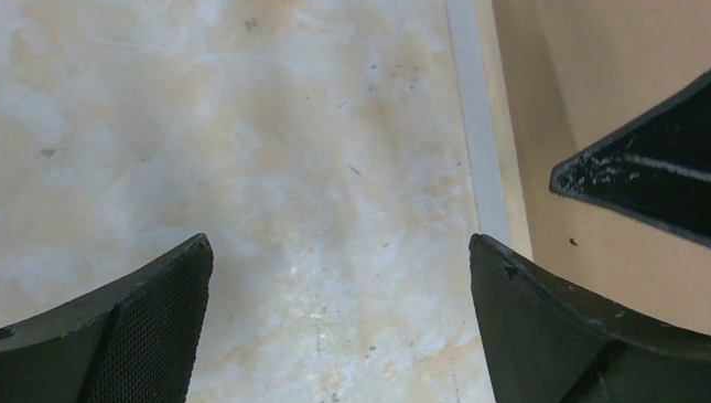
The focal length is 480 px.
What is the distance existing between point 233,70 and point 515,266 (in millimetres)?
151

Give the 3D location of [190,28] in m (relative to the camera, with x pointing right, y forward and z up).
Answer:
(-0.072, 0.201, 0.075)

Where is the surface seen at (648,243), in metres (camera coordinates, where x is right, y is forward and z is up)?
(0.207, 0.341, -0.029)

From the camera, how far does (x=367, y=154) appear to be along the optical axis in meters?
0.24

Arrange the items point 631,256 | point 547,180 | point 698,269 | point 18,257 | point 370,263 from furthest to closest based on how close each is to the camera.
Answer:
point 698,269
point 631,256
point 547,180
point 370,263
point 18,257

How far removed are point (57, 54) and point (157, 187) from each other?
62 millimetres

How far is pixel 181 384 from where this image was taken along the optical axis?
0.391 ft

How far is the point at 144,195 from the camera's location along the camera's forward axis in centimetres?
18.6

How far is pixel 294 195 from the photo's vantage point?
217 mm

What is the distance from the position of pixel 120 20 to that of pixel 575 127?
275 millimetres

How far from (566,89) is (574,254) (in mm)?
109

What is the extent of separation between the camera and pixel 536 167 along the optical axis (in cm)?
29.5

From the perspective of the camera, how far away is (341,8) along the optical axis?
0.784 ft

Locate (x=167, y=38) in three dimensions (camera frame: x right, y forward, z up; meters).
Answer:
(-0.080, 0.196, 0.069)

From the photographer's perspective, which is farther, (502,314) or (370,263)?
(370,263)

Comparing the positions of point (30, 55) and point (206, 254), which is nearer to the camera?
point (206, 254)

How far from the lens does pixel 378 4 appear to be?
25.1cm

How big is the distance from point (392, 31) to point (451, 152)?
0.07 metres

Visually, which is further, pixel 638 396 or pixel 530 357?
pixel 530 357

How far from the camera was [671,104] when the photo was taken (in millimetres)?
179

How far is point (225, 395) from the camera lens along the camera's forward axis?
0.19m

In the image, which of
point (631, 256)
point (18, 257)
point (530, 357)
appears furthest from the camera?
point (631, 256)

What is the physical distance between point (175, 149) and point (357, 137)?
8.7 cm
